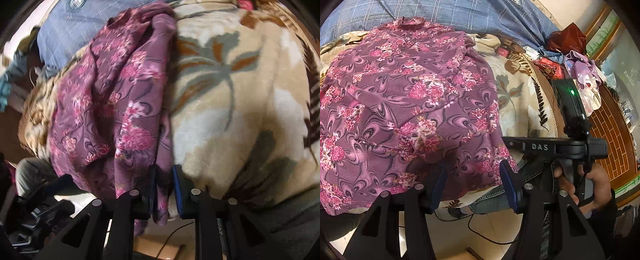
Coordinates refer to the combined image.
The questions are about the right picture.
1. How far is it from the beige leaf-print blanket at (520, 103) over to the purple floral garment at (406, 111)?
9.8 inches.
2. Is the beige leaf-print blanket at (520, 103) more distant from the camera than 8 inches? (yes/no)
Yes.
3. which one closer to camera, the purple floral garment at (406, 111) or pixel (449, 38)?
The purple floral garment at (406, 111).
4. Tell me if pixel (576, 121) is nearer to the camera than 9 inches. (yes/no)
Yes.
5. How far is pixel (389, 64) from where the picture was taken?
6.3 inches.
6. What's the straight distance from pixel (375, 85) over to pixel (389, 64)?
2.6 inches.
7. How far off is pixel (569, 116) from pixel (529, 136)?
6.4 inches.
